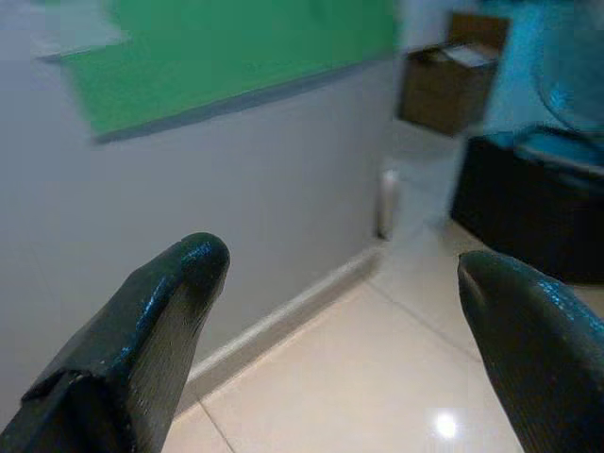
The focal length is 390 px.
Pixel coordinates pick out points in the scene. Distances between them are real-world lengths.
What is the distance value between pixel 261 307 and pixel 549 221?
75.4 cm

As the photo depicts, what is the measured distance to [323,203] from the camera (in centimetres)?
83.1

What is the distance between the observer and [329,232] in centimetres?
89.0

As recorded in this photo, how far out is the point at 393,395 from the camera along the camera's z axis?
2.767 feet

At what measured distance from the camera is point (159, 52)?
0.454 m

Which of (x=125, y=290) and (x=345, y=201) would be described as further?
(x=345, y=201)

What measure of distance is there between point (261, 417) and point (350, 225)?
47.2 cm

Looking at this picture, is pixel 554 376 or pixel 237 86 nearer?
pixel 554 376

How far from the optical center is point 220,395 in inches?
33.60

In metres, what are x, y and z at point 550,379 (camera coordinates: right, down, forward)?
(0.043, 0.027, 0.067)

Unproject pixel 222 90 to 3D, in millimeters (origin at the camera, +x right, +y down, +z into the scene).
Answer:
(-115, -189, 535)

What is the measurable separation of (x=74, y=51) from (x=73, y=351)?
1.460ft

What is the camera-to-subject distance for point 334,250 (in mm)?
934

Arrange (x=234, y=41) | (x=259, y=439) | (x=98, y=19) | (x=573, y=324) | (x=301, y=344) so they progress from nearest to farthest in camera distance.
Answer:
(x=573, y=324)
(x=98, y=19)
(x=234, y=41)
(x=259, y=439)
(x=301, y=344)

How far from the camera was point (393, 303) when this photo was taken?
102.2 cm

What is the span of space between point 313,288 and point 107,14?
703 millimetres

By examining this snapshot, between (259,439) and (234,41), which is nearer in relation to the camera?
(234,41)

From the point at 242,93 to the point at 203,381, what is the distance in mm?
597

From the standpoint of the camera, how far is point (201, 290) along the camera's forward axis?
0.089 m

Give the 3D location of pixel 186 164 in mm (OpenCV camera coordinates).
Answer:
(-171, -88, 553)

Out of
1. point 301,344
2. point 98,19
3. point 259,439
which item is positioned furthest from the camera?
point 301,344

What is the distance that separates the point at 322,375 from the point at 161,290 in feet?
2.873

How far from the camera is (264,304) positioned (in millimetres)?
855
